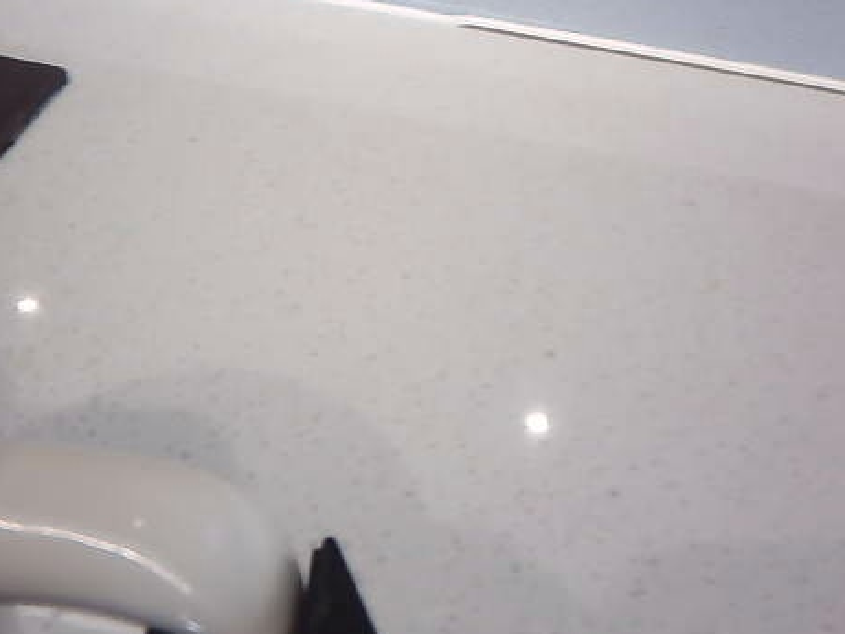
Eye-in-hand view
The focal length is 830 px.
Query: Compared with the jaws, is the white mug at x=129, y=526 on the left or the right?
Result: left
